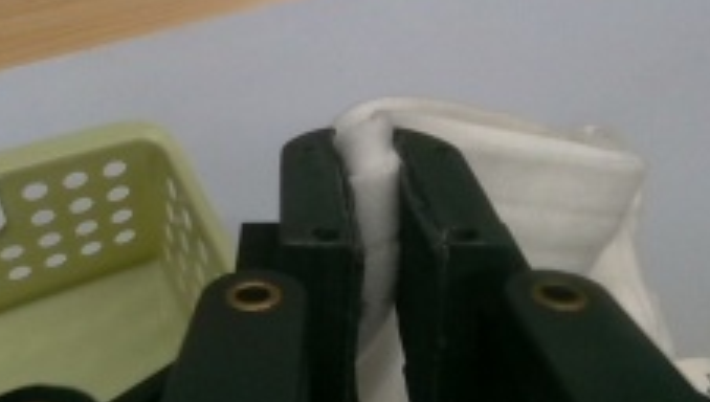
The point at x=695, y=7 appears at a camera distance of 51 centimeters.
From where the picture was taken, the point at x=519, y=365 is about 7 centimeters away.
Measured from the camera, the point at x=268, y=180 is 35 centimeters away.
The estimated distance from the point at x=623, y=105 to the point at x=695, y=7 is 14 centimeters.
